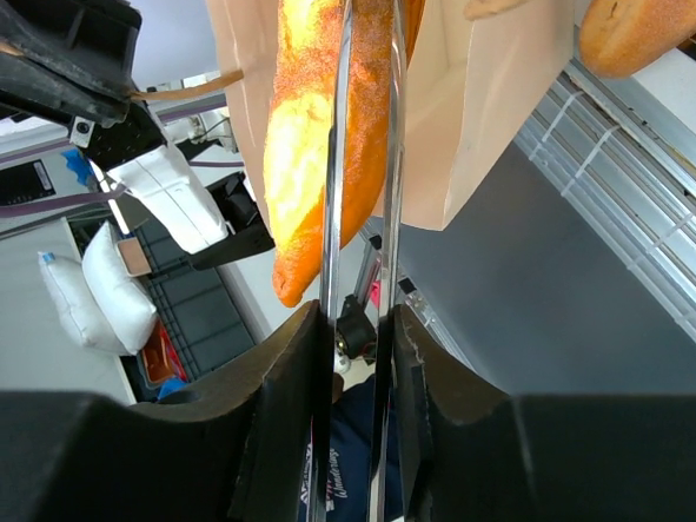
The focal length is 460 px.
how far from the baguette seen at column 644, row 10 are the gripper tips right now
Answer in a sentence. The gap is 29.2 cm.
